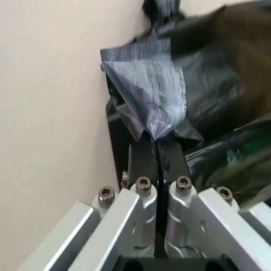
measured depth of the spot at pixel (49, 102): 0.337 m.
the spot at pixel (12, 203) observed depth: 0.345 m.
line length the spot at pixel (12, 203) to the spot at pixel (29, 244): 0.076 m.
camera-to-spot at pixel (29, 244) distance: 0.370 m.
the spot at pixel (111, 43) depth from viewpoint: 0.356 m.
